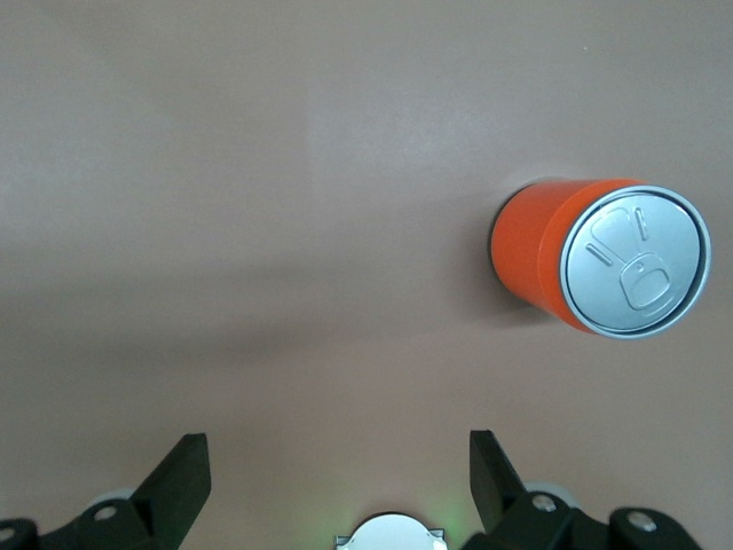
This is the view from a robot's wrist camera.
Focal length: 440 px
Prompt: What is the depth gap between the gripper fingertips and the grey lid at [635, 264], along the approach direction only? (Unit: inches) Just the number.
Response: 12.0

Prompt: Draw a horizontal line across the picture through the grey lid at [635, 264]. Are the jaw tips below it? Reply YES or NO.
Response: YES

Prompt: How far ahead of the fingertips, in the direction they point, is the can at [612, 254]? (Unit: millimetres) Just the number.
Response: 303

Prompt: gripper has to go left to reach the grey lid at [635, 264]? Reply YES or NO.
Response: NO

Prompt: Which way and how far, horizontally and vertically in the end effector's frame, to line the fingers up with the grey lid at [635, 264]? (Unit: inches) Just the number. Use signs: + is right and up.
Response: [11.6, 1.5]

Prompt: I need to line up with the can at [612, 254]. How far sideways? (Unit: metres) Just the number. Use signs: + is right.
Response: 0.268

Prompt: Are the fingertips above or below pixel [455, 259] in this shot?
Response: below

